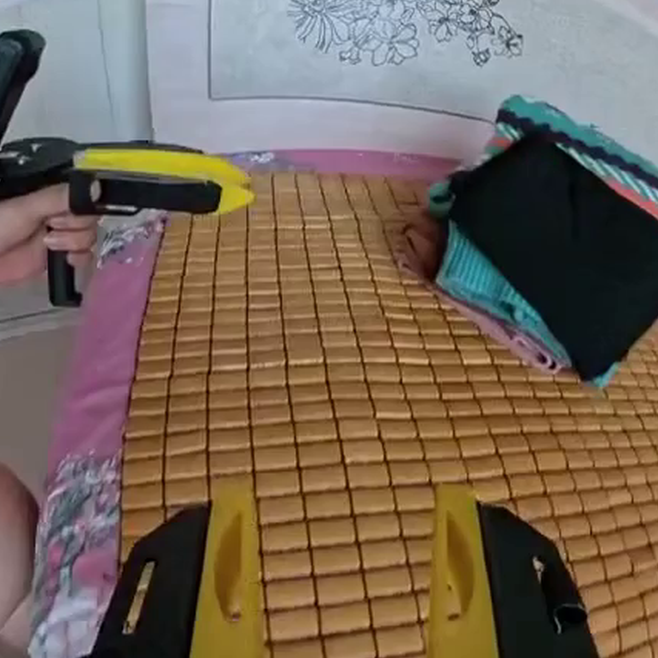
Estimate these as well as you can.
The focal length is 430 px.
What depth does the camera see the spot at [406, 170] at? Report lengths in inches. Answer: Around 26.7 inches.
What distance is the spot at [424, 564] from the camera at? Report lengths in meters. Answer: Around 0.263 meters.
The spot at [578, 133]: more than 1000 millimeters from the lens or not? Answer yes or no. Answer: No.
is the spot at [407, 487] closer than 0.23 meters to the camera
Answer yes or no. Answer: No.
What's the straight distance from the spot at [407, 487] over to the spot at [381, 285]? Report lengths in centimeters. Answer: Around 23.0 centimeters.
